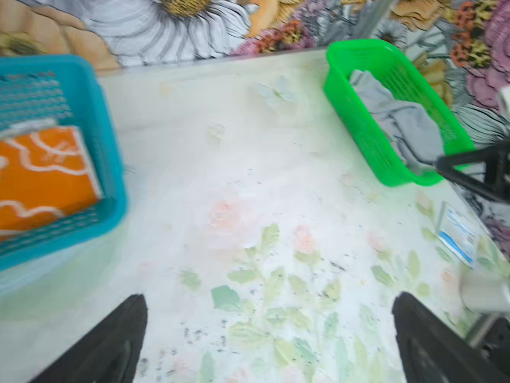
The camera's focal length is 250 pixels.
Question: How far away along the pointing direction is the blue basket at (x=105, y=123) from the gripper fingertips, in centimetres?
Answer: 26.4 centimetres

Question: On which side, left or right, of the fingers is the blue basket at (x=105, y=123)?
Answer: left

